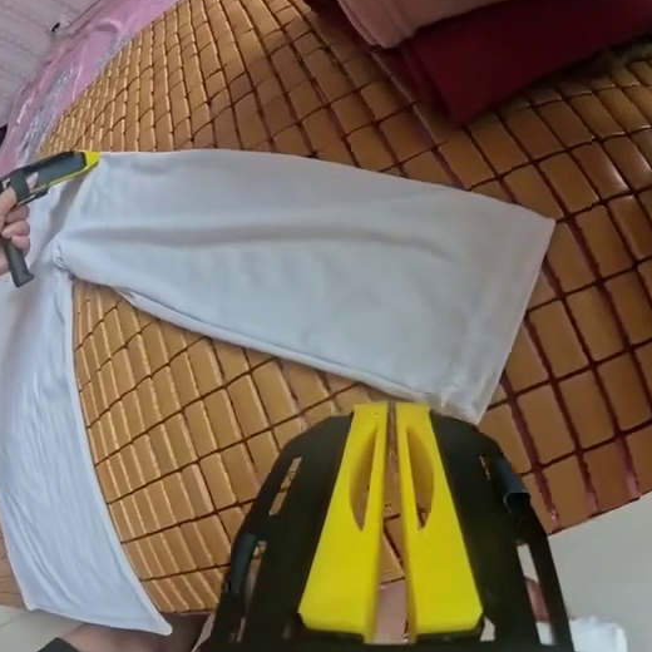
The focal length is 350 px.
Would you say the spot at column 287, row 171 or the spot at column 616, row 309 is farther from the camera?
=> spot at column 287, row 171
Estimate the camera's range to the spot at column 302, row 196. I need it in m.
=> 0.27
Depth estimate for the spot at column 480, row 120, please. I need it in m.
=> 0.22
